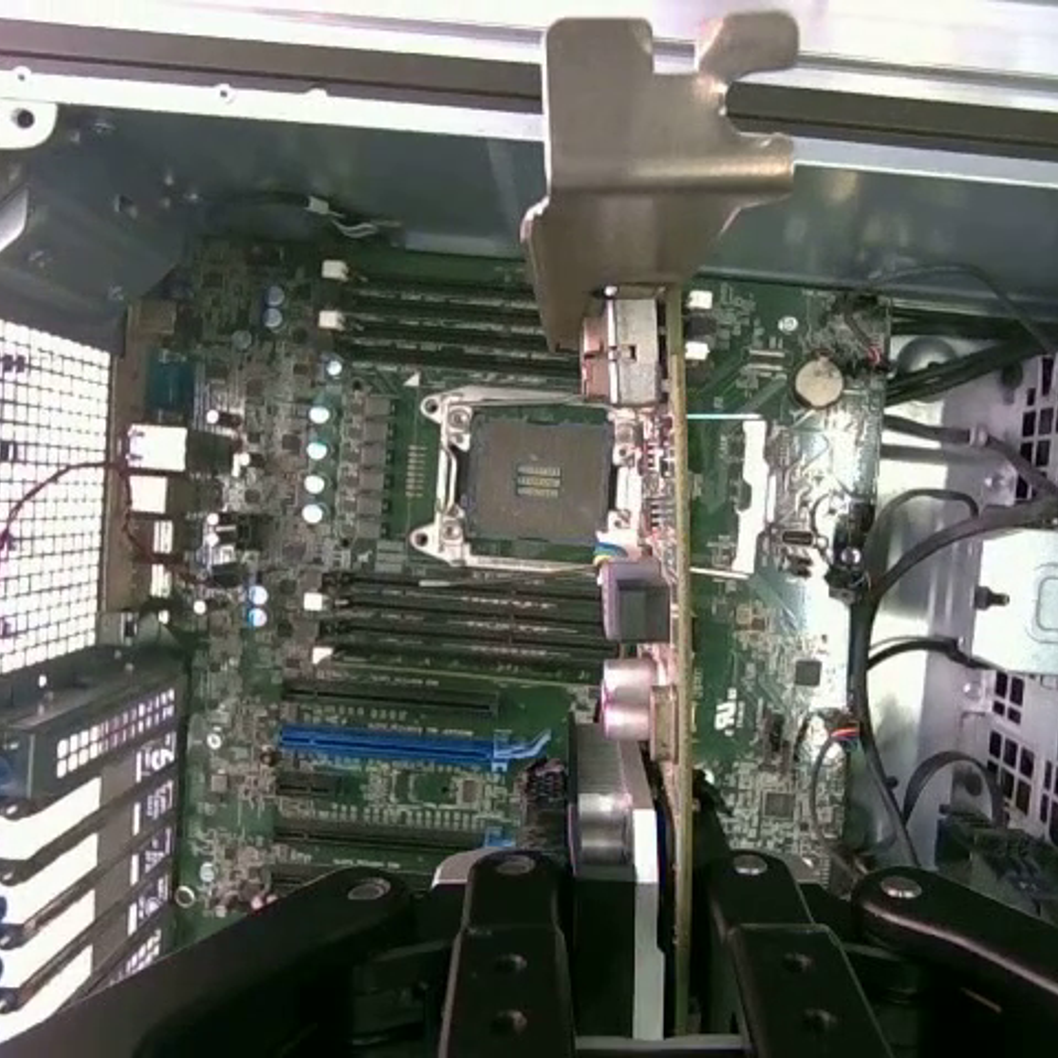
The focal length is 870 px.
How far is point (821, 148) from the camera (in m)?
0.214
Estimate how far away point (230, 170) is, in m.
0.275
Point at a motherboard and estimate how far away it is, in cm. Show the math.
Location: (389, 541)
Edge pixels: (152, 590), (844, 604)
Apparent size = √((844 − 152)² + (604 − 590)²) = 692 px
True size ≈ 28.7 cm
Depth = focal length × true size / apparent size = 870 × 28.7 / 692 = 36.1 cm
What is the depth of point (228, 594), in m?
0.365
